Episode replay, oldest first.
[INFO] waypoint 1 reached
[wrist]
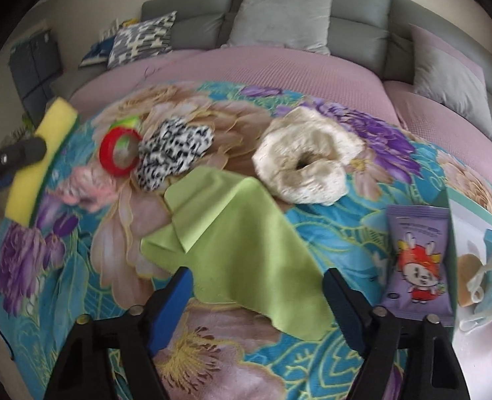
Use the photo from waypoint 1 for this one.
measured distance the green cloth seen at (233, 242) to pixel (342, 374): 11.9cm
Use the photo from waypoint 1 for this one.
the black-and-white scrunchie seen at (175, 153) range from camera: 17.0cm
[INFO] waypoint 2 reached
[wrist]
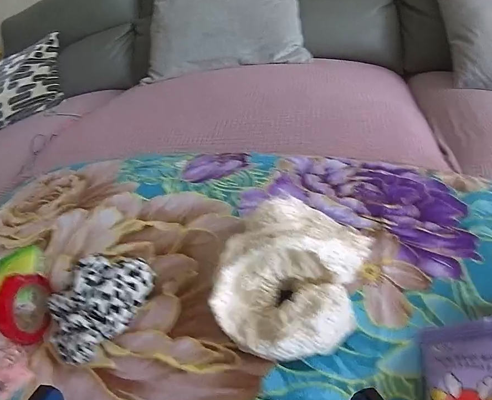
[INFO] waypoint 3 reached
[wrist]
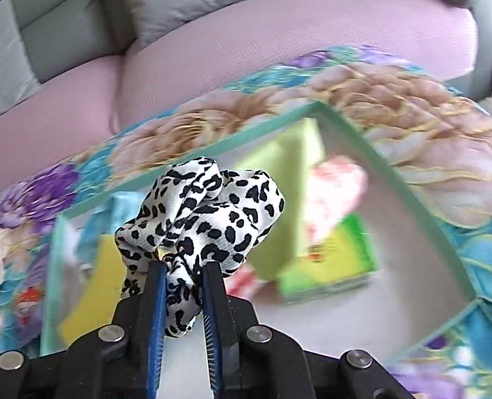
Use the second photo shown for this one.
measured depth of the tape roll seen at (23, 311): 19.8cm
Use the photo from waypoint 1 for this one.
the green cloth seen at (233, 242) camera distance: 13.7cm
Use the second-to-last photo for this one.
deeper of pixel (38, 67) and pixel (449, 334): Pixel (38, 67)
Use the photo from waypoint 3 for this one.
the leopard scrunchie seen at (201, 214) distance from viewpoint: 12.5cm
